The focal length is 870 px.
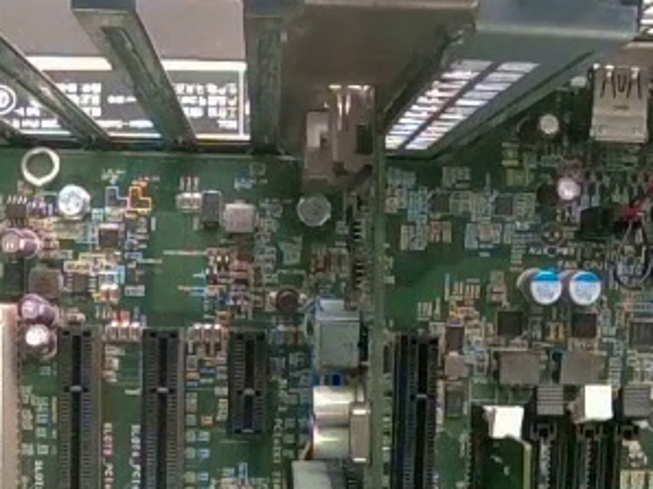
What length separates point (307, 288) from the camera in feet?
0.70

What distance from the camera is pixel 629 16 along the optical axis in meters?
0.11

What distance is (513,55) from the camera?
11.7 cm

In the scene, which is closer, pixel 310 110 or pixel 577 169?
pixel 310 110

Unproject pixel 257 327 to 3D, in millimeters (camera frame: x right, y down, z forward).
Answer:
(-17, 21, 211)

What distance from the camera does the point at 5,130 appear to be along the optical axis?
0.632 feet

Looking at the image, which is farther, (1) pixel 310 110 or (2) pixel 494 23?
(1) pixel 310 110

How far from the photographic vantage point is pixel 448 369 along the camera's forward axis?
0.701ft

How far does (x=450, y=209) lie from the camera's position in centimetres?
21.6

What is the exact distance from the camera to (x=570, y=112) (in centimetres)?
20.9

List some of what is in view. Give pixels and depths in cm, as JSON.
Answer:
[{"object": "green motherboard", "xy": [180, 240], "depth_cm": 21.0}]

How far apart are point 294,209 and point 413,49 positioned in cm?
9.5

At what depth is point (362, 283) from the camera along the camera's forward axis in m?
0.21

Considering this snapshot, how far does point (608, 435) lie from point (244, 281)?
9.7 cm

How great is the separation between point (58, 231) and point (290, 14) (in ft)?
0.39

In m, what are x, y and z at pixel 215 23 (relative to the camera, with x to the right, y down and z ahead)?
(-0.015, -0.029, 0.117)

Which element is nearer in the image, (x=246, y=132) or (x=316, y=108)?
(x=316, y=108)

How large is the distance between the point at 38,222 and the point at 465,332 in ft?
0.35
